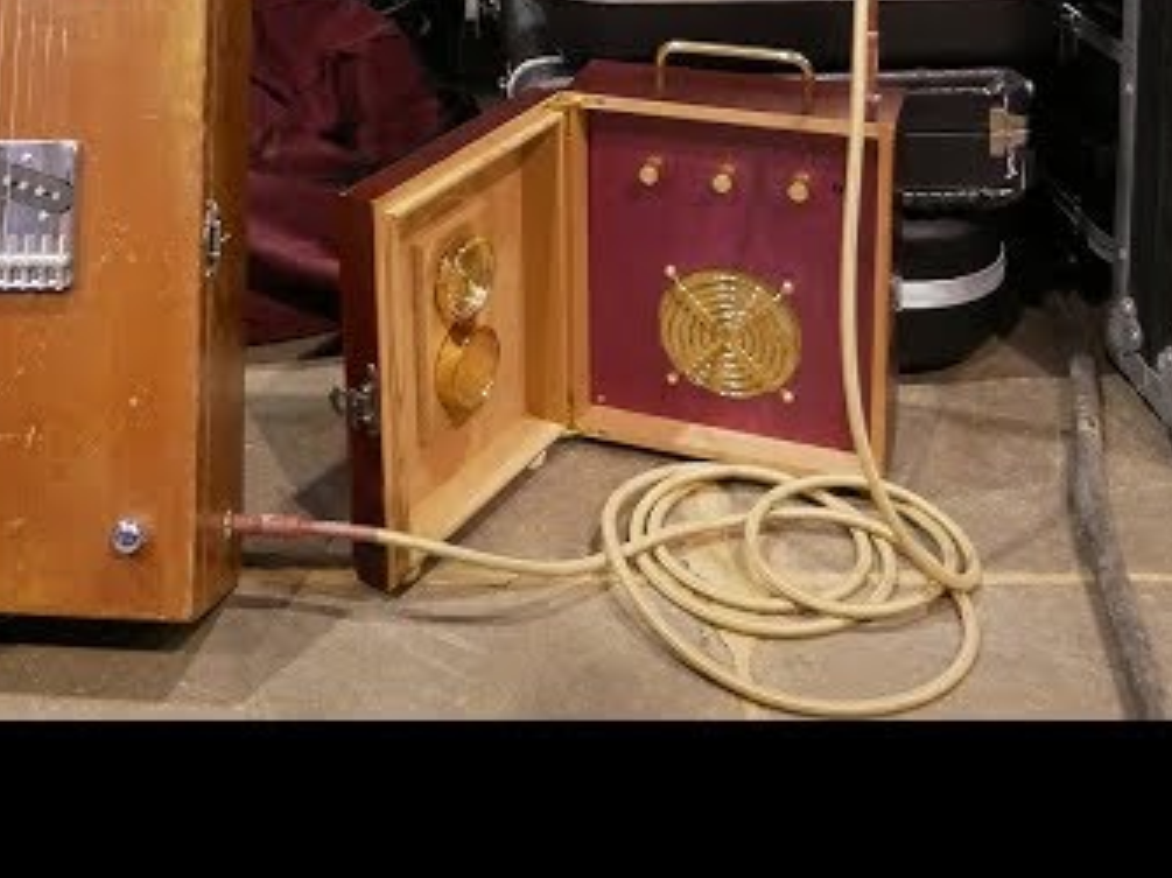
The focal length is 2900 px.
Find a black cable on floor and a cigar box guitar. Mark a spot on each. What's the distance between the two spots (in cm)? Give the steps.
Black cable on floor: at (1107, 547), depth ~ 191.5 cm
Cigar box guitar: at (47, 246), depth ~ 185.7 cm
Gap across the image ~ 72.1 cm
Depth gap = 191.5 - 185.7 = 5.8 cm
Total distance = sqrt(gap across the image**2 + depth gap**2) = sqrt(72.1**2 + 5.8**2) = 72.3 cm
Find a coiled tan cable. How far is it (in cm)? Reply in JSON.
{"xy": [785, 505], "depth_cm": 200.6}
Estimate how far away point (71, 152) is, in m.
1.865
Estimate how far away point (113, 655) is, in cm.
186.4
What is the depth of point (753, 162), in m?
2.037
